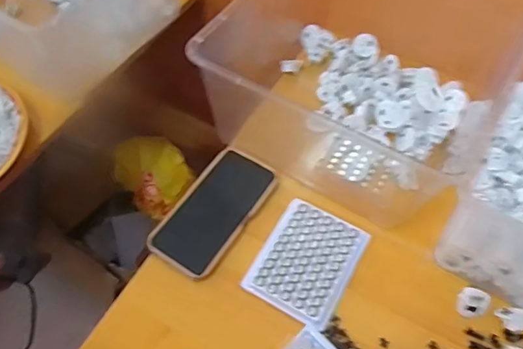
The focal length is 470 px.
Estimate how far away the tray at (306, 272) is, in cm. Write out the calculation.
Edges: (333, 215), (279, 310)
Actual size ≈ 12.1 cm
Size in pixels = √((333 - 279)² + (310 - 215)²) = 109 px
Distance = focal length · actual size / size in pixels = 470 · 12.1 / 109 = 52.2 cm
